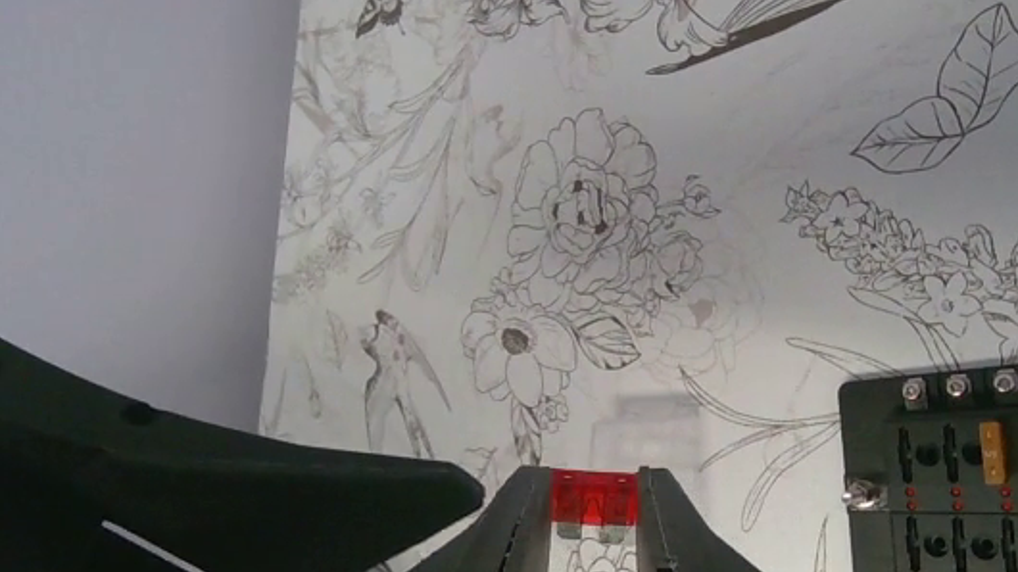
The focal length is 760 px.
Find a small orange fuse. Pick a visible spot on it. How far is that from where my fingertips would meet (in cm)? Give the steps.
Where the fingertips would meet: at (572, 487), depth: about 14.9 cm
Small orange fuse: at (990, 430), depth: about 22.9 cm
Forward = object depth - fingertip depth = 22.9 - 14.9 = 8.0 cm
Right of the fingertips: about 12.4 cm
Down from the fingertips: about -0.7 cm
Distance = sqrt(forward^2 + right^2 + down^2) = sqrt(8.0^2 + 12.4^2 + (-0.7)^2) = 14.8 cm
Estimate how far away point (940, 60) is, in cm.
26.5
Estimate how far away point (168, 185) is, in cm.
59.8
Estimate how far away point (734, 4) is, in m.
0.323
